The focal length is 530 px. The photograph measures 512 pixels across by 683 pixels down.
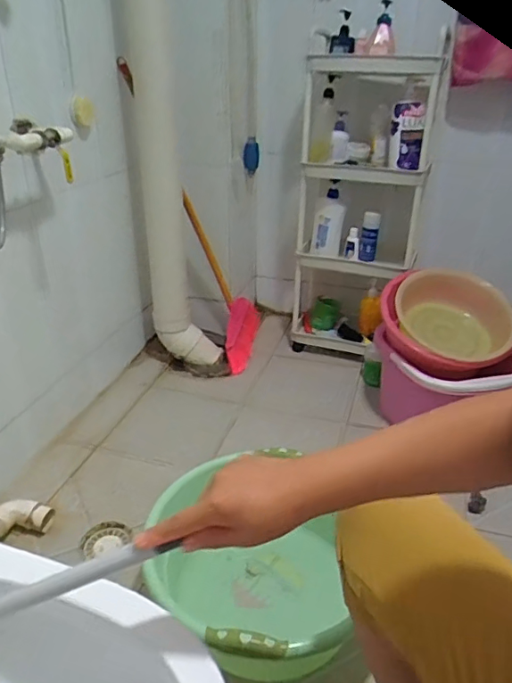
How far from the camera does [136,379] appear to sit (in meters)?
1.563

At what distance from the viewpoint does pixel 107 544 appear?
1.082 meters

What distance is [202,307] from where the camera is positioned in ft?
5.548

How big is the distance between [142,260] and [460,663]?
1253mm

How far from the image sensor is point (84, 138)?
4.090ft

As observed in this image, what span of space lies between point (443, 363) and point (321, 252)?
1.747 ft

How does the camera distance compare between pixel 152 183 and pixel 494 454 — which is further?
pixel 152 183

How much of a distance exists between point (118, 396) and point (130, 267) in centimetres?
36.7

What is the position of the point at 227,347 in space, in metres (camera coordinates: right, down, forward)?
(-0.085, 0.018, 1.606)

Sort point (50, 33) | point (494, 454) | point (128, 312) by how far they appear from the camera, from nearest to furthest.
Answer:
1. point (494, 454)
2. point (50, 33)
3. point (128, 312)

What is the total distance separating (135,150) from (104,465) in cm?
79.7

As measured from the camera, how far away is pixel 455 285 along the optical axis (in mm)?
1359

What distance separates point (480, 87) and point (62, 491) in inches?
59.83

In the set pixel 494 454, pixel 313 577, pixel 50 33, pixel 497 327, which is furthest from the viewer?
pixel 497 327

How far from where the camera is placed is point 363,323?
1757 millimetres

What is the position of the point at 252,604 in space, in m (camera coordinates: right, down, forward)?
(-0.006, 0.487, 0.983)

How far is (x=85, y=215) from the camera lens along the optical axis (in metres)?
1.360

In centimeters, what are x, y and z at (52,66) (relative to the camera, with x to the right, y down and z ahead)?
(-44.2, -59.7, 115.4)

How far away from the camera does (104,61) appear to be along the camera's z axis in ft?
4.114

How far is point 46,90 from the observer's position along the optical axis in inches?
45.22

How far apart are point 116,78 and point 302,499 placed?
121.6 cm

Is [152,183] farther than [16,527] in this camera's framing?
Yes

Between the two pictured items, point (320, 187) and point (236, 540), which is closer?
point (236, 540)
